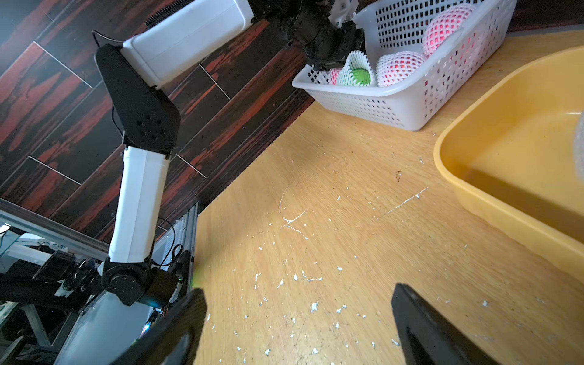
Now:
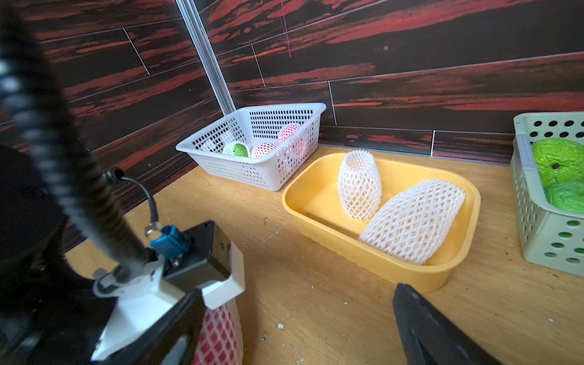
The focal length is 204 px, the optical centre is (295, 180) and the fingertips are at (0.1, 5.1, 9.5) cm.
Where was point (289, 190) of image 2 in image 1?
[448, 137]
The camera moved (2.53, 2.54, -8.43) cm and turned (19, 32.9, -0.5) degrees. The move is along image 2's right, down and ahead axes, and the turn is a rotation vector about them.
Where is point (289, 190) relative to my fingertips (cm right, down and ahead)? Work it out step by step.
Match in image 1: (448, 137)
Lens distortion: small, but non-square pixels can throw off triangulation
Depth by eye ≈ 34.6 cm
Right of the camera ≈ -1.0 cm
Down from the camera ≈ 1.5 cm
From the fingertips = (right, down, depth) - fingertips = (-1.0, 1.5, 34.6) - (0.1, 5.1, 9.5) = (-1.1, -3.6, 25.1) cm
Between the fingers? no
